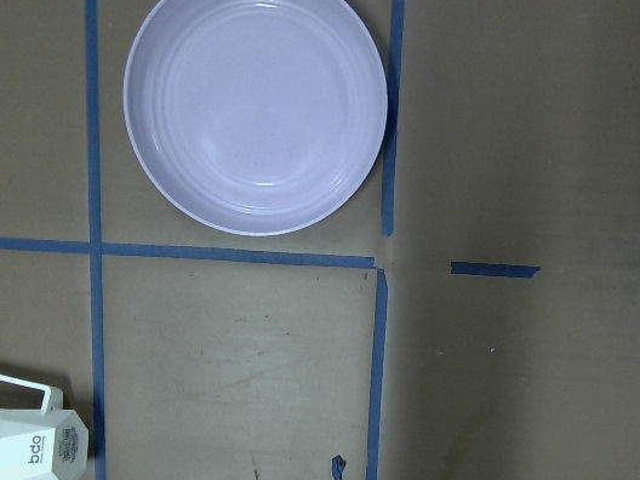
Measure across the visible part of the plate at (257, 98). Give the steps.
Real size ≈ 19.8 cm
Edge pixels: (125, 115), (386, 115)
Size in the image = 386 - 125 = 261 px
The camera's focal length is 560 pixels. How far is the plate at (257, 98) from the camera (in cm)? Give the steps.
Depth = focal length · real size / size in the image = 560 · 19.8 / 261 = 42.5 cm
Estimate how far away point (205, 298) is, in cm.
47.3
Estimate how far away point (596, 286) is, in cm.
47.0
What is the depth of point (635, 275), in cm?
46.8
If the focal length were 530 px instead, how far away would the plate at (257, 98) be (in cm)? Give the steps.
Depth = focal length · real size / size in the image = 530 · 19.8 / 261 = 40.2 cm
